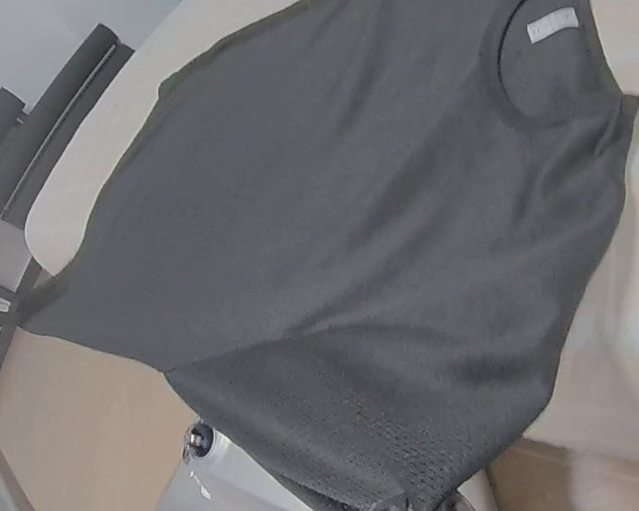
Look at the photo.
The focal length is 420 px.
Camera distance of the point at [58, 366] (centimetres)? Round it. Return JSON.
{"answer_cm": 157}
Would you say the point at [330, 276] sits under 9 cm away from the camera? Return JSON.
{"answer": false}
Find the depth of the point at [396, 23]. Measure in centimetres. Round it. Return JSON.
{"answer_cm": 32}
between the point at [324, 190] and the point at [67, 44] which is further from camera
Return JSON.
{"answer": "point at [67, 44]"}
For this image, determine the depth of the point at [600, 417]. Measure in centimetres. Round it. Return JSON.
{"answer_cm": 16}
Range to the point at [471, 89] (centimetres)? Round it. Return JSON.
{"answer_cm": 22}
